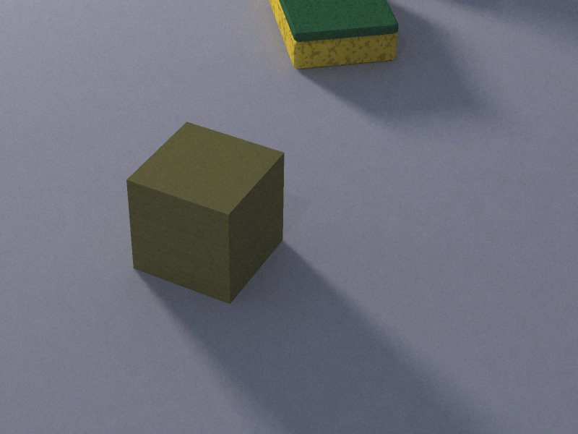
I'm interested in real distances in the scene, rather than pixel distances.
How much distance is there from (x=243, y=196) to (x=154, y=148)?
135 millimetres

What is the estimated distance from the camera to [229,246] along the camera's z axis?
0.58 m

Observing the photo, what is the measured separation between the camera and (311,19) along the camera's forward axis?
0.76 meters

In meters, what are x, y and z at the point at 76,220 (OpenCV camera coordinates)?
(-0.109, 0.002, 0.650)

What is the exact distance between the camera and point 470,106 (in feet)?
2.42

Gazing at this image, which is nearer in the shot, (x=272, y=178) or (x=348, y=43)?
(x=272, y=178)

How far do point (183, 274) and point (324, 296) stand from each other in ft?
0.22

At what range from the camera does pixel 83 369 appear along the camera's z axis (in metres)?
0.57

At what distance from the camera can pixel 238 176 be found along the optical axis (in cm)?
59.1

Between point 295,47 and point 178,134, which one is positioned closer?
point 178,134

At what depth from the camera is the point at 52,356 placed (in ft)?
1.88

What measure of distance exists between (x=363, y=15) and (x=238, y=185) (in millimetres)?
221

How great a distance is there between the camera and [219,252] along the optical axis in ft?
1.92

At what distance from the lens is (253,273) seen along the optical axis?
61.8 cm

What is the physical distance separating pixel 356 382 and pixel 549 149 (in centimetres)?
21.3

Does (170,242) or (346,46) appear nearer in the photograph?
(170,242)

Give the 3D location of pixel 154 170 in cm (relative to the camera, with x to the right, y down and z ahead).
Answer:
(-6.3, -2.2, 59.3)

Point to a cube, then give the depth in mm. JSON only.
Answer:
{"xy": [206, 210], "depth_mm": 574}
